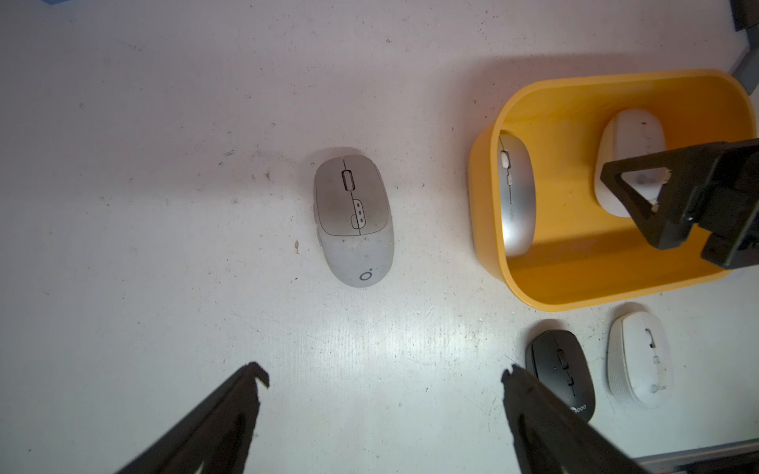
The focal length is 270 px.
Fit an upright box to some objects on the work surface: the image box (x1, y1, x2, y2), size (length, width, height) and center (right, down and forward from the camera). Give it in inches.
- gray computer mouse: [314, 155, 394, 288]; [4.1, 2.3, 1.5]; [-0.8, -0.5, 8.9] in

